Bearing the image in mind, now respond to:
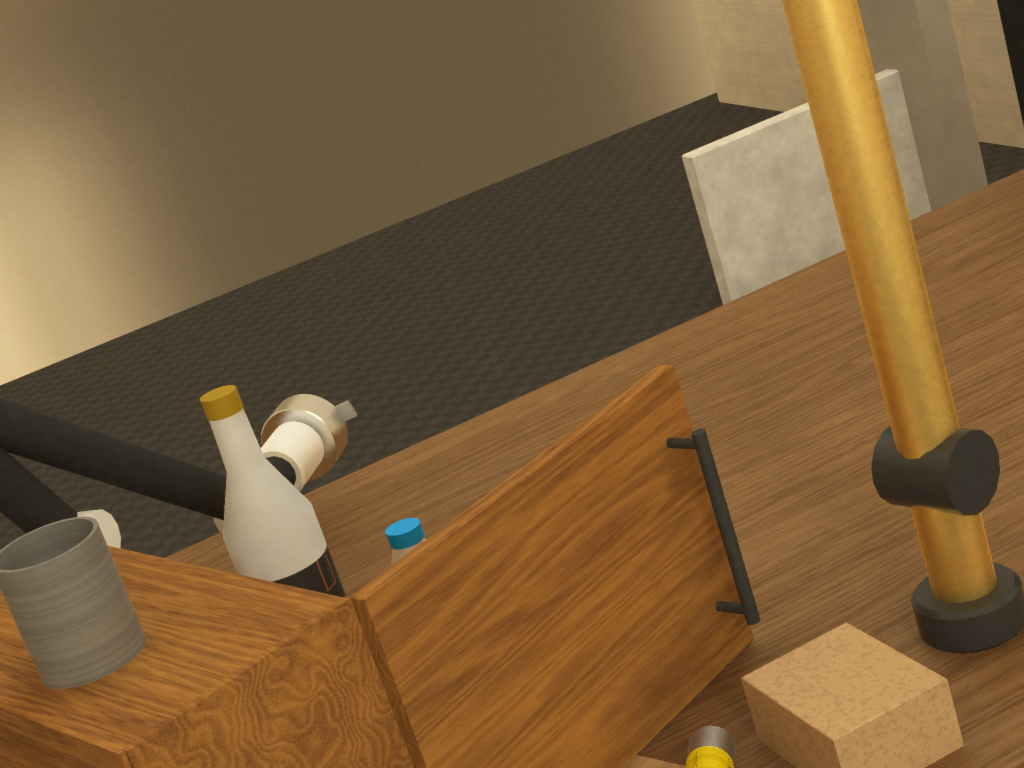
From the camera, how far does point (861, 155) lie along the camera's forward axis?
1.18 metres

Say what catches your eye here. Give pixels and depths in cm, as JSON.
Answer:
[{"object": "mug", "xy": [70, 603], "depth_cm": 108.9}]

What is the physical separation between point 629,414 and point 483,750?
0.873 feet

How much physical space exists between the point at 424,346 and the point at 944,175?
1377 mm

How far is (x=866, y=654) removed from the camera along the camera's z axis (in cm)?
122.5

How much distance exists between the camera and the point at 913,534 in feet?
4.86

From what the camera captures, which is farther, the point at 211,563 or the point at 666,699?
the point at 211,563

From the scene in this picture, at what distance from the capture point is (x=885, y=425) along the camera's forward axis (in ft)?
5.59

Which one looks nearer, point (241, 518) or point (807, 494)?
point (241, 518)

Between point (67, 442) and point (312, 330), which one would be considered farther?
point (312, 330)

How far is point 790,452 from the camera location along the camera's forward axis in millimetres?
1711

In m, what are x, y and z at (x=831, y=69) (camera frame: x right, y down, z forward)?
(0.209, -0.206, 1.158)

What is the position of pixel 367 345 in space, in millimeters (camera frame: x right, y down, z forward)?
(-383, -102, 4694)

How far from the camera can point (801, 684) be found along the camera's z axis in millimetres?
1215

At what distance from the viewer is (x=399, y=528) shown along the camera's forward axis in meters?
1.46

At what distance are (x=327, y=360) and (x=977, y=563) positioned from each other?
3502mm

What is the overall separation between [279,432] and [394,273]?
11.625 feet

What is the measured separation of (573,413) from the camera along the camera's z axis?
1.99 m
